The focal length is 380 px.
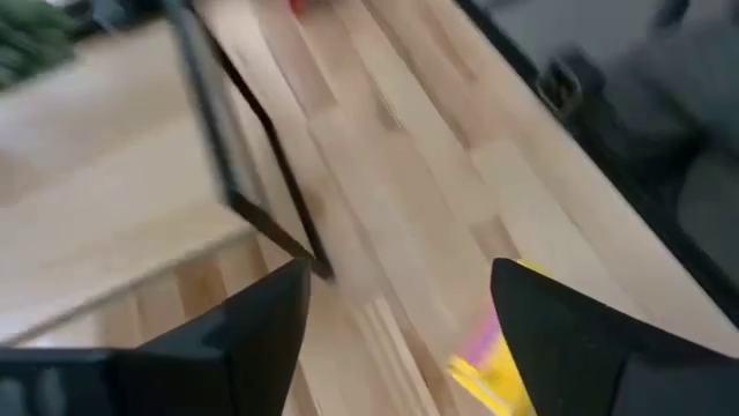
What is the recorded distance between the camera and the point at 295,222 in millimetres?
371

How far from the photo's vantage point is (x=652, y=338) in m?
0.063

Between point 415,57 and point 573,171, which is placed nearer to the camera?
point 573,171

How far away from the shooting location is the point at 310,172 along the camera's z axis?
391 mm

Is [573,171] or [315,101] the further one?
[315,101]

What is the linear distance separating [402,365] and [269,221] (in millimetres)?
172

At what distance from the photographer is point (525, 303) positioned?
8.6 centimetres

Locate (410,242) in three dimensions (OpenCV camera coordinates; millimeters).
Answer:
(35, 28, 343)

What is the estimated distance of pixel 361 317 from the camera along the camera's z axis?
322mm

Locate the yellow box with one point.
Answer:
[498, 369]

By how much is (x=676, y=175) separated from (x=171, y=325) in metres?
0.480

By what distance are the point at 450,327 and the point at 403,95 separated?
0.817ft

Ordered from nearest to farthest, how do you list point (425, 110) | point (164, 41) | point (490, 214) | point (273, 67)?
1. point (164, 41)
2. point (490, 214)
3. point (425, 110)
4. point (273, 67)

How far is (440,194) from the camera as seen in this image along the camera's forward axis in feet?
1.175

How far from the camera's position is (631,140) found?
0.343 metres

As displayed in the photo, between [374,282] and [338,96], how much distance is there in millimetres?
218

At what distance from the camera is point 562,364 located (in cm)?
7.3

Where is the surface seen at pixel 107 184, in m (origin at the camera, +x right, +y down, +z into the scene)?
(-0.170, -0.017, 0.239)
